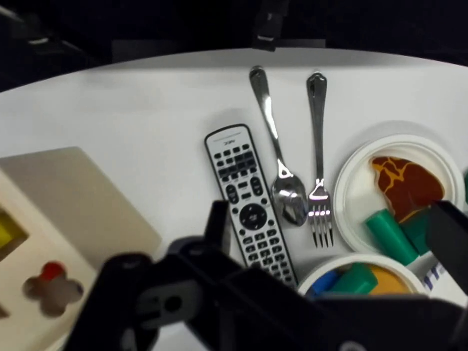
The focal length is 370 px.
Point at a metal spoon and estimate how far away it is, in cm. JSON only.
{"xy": [288, 188], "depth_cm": 41.9}
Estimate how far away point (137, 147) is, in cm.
40.5
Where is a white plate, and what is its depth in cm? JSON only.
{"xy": [358, 199], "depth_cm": 42.5}
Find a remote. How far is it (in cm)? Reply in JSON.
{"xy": [234, 160], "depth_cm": 39.1}
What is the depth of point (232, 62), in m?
0.400
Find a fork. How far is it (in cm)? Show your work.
Position in the image: (319, 215)
Edge pixels: (314, 73), (321, 246)
Size in the image = √((321 - 314)² + (246 - 73)²) = 173 px
Actual size ≈ 20.0 cm
Distance from the camera = focal length · actual size / size in the image = 370 · 20.0 / 173 = 42.8 cm
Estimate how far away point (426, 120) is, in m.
0.421
